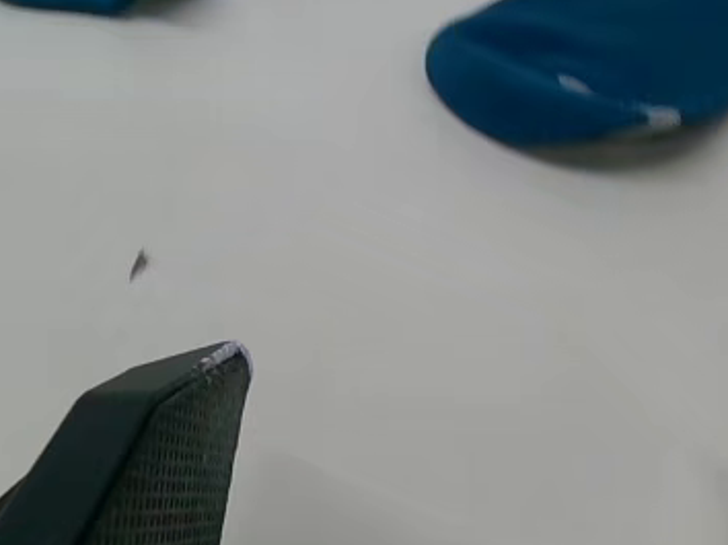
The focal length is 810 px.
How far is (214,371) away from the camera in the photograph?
92mm

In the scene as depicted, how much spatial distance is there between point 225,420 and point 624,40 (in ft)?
0.554

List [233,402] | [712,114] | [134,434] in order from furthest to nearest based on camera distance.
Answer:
1. [712,114]
2. [233,402]
3. [134,434]

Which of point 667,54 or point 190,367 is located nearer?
point 190,367

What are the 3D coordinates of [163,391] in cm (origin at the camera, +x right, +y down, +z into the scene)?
(-1.9, 1.1, 7.9)

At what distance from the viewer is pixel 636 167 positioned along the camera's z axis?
0.188m

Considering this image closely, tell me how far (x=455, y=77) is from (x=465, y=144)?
2.1cm

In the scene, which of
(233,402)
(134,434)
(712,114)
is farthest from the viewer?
(712,114)

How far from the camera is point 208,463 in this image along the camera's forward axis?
0.089 metres

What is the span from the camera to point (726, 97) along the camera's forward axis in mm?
196

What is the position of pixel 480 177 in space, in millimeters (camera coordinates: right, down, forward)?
(27, -22, 187)

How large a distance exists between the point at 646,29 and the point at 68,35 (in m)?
0.163

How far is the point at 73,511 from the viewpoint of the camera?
0.210 feet

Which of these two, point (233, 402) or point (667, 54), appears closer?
point (233, 402)

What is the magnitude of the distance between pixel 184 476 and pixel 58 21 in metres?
0.199

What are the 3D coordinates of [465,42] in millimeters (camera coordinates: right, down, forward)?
(27, -60, 211)

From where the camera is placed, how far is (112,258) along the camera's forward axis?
0.557 feet

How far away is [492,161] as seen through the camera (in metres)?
0.191

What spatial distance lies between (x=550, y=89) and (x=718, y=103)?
0.044m

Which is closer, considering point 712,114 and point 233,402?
point 233,402

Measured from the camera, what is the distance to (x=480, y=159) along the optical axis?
19.2 cm

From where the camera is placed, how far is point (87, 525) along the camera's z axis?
0.206ft
